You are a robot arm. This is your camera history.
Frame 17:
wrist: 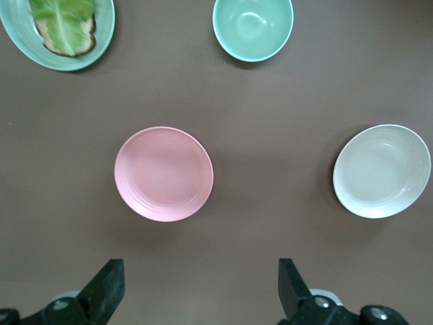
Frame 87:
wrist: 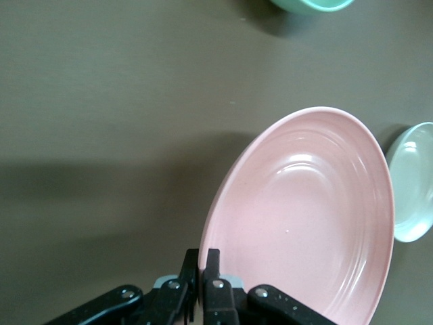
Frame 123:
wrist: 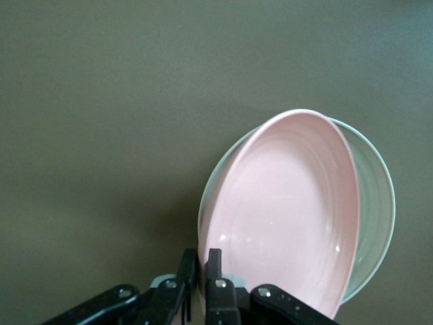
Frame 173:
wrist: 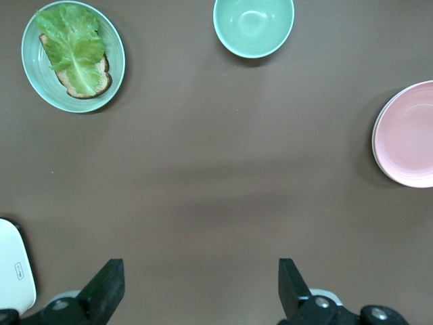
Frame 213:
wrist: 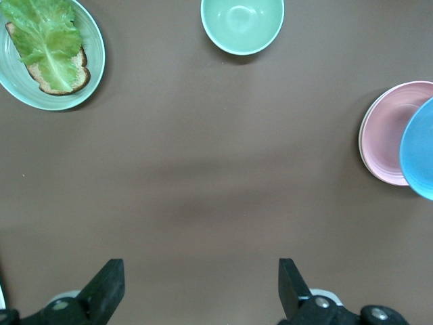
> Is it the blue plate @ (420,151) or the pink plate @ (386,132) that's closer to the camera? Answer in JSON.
{"result": "blue plate"}
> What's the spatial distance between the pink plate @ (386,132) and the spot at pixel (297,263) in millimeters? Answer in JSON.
{"result_mm": 325}
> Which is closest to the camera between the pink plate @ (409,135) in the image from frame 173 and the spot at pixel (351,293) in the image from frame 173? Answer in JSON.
{"result": "pink plate @ (409,135) in the image from frame 173"}
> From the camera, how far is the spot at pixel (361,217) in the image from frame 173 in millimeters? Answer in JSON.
{"result_mm": 545}
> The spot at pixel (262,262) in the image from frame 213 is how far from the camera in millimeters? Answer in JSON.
{"result_mm": 568}
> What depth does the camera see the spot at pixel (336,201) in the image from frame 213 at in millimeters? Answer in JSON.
{"result_mm": 544}
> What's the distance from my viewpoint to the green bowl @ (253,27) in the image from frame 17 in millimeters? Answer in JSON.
{"result_mm": 472}
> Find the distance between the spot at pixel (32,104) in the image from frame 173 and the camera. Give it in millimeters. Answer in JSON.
{"result_mm": 535}
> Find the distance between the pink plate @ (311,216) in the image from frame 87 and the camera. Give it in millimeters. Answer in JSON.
{"result_mm": 194}
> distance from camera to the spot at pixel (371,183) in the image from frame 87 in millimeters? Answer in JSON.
{"result_mm": 206}
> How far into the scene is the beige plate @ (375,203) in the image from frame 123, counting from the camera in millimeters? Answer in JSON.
{"result_mm": 265}
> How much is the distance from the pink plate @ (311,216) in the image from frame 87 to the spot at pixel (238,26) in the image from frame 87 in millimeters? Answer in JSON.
{"result_mm": 191}
